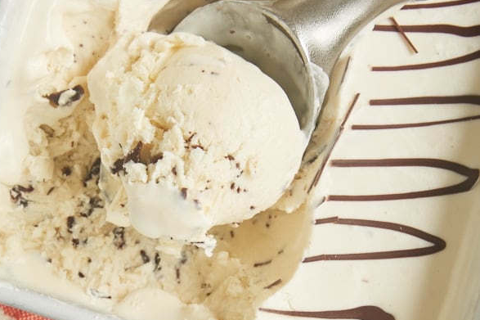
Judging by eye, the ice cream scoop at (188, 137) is 330 mm from the camera.
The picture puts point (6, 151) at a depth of 342 mm.
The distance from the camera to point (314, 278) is 348 mm.
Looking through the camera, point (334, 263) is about 349 mm away.
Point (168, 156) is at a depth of 328 mm.
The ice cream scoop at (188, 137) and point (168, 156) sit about 8 mm from each other.
